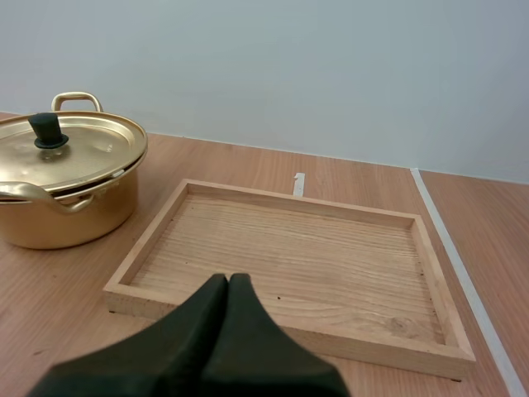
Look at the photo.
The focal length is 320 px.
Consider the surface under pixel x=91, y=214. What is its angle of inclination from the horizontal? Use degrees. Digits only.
76
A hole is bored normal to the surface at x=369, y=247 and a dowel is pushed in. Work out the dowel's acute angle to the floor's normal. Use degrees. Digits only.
1
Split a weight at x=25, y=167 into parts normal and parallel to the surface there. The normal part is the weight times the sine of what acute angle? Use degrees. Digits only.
83
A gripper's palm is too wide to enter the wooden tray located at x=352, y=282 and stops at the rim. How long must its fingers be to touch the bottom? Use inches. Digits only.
0.6
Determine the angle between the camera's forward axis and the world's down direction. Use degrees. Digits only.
55
